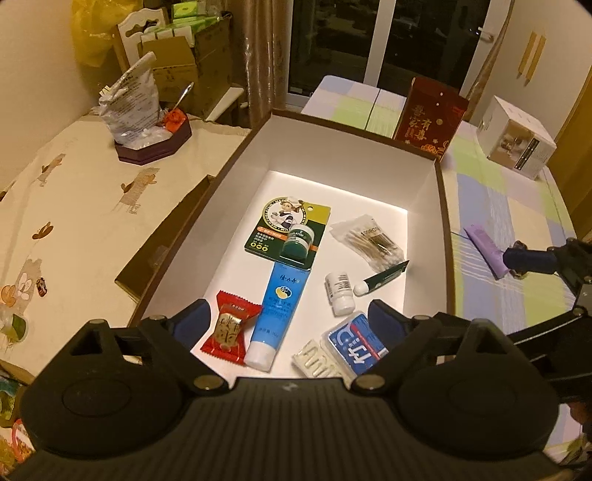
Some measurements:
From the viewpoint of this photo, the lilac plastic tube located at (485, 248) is 37.7 centimetres away.
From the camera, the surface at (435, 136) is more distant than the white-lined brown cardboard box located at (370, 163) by 5.8 centimetres.
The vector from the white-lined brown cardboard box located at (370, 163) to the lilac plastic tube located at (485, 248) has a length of 24.7 centimetres.
